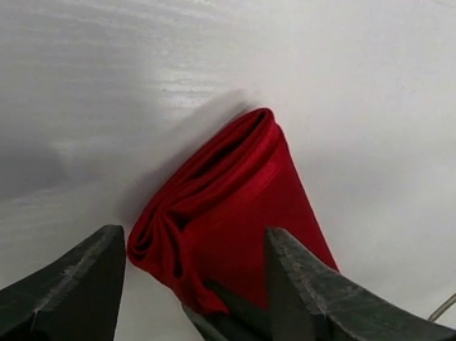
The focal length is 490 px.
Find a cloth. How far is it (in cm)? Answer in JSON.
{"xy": [199, 233], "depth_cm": 18.4}
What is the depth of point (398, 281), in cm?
35.5
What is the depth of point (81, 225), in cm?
17.5
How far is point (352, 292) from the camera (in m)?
0.09
